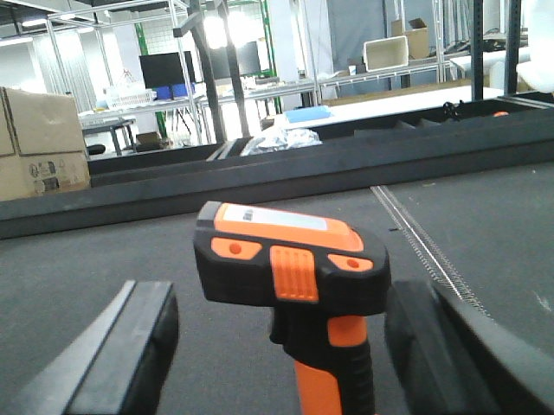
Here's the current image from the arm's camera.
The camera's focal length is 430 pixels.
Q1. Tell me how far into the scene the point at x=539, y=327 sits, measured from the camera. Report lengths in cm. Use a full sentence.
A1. Along the camera's viewing axis, the point at x=539, y=327 is 37.3 centimetres out.

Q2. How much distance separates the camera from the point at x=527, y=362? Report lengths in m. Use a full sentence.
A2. From where the picture was taken, the point at x=527, y=362 is about 0.075 metres away.

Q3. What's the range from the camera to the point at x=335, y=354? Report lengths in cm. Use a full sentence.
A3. Looking through the camera, the point at x=335, y=354 is about 22.7 centimetres away.

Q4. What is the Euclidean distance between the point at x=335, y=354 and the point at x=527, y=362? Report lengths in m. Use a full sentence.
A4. The segment joining the point at x=335, y=354 and the point at x=527, y=362 has a length of 0.162 metres.

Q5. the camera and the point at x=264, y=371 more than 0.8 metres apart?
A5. No.

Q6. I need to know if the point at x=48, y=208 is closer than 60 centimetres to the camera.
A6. No.

